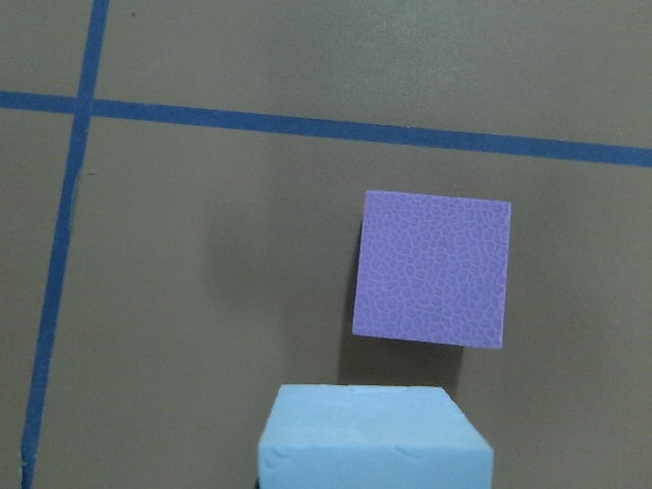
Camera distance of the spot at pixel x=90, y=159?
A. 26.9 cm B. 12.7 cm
A. 26.9 cm
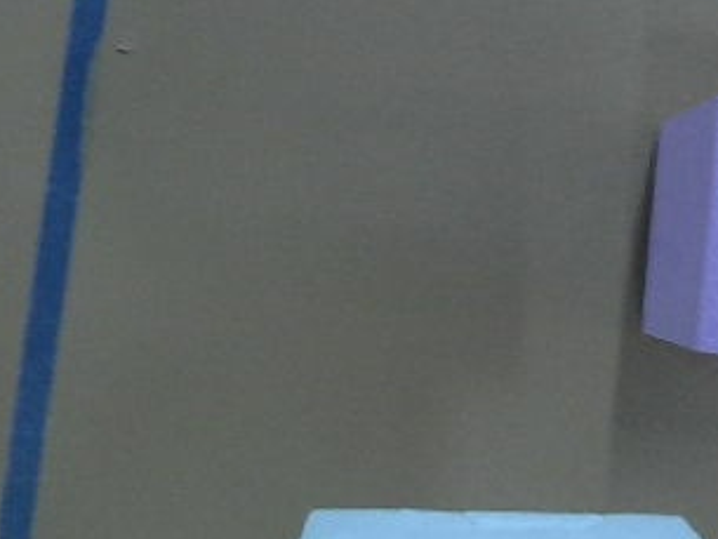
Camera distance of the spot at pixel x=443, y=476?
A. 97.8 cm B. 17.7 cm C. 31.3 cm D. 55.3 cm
C. 31.3 cm
